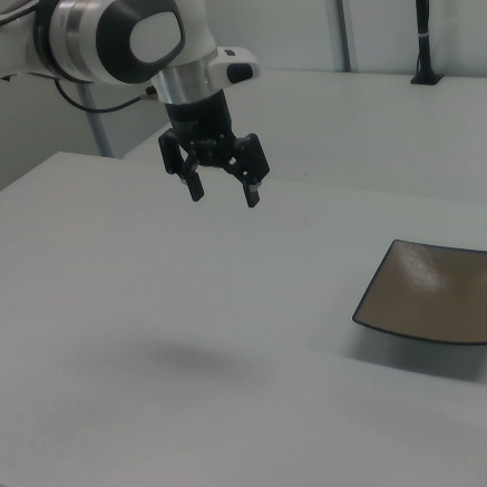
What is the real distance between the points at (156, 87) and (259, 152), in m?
0.150
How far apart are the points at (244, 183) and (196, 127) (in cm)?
10.0
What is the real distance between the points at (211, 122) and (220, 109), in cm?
2.0
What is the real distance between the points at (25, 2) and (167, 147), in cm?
24.7
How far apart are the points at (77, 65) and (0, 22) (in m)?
0.087
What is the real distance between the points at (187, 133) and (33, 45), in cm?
19.9
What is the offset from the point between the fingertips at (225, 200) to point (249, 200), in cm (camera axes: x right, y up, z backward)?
3.7, -0.1, 3.4
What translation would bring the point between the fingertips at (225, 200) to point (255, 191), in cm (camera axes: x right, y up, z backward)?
4.7, 1.1, 3.8
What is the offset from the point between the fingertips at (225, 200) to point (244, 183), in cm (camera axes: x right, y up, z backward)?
3.4, 2.1, 5.2
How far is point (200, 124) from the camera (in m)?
0.837
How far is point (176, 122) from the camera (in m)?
0.844
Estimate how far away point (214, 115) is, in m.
0.842
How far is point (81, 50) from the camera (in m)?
0.697
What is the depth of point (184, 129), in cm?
84.4
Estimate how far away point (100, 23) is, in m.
0.680
